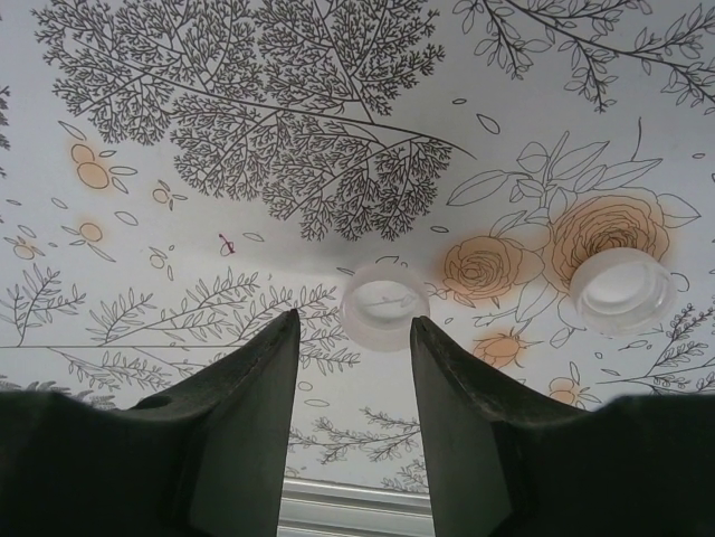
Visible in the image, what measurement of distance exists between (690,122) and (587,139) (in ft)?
0.09

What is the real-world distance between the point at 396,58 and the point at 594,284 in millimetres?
99

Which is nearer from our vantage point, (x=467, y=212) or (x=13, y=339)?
(x=467, y=212)

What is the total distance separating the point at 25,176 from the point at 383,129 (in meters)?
0.13

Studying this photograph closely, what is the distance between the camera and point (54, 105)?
5.62 inches

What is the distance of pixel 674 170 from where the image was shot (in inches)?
5.23

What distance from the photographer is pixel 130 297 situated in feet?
0.59

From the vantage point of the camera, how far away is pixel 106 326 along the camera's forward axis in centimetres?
19.1

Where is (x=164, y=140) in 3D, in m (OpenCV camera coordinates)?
(-0.065, -0.042, 0.145)

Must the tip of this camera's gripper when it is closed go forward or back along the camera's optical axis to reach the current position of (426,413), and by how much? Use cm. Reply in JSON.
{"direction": "back", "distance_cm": 3.6}

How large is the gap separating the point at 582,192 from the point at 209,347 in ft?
0.52

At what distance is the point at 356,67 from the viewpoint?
5.03 inches

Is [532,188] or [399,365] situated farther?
[399,365]

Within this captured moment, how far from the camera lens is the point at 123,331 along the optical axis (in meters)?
0.19

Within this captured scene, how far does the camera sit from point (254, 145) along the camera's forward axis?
143 millimetres

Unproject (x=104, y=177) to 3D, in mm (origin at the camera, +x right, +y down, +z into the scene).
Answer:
(-90, -32, 154)

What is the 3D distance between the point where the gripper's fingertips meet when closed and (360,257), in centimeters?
2.5

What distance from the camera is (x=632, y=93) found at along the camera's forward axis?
123 millimetres

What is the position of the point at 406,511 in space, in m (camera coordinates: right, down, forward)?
(0.025, 0.134, 0.240)

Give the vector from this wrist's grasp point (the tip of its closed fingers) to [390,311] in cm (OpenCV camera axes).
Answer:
(1.4, -0.2, 2.2)

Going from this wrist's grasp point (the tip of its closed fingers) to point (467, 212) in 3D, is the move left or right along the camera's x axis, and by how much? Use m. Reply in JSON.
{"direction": "right", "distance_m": 0.038}

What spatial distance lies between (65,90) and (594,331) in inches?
7.98

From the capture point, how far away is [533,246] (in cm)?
15.1

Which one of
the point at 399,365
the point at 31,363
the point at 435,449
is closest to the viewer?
the point at 435,449

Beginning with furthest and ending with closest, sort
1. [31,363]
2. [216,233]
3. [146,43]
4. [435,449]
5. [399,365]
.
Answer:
[31,363] > [399,365] > [216,233] > [146,43] > [435,449]

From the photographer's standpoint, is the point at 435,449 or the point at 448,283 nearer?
the point at 435,449

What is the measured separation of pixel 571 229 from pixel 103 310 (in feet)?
0.61
